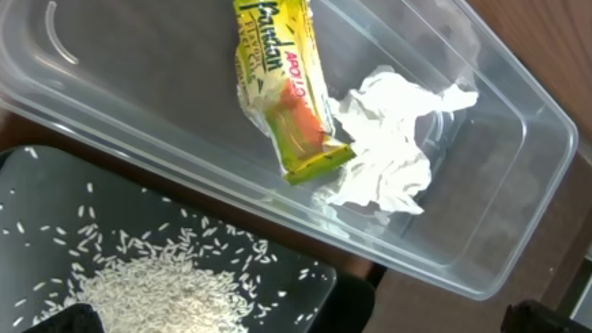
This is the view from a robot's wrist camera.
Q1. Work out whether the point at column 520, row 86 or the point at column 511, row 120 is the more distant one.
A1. The point at column 511, row 120, by depth.

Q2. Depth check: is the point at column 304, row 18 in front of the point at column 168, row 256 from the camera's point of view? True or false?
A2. true

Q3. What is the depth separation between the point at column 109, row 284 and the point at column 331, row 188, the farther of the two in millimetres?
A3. 42 mm, approximately.

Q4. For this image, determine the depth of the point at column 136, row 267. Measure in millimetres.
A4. 277 mm.

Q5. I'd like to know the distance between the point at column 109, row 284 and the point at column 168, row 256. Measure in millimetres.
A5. Close to 38 mm.

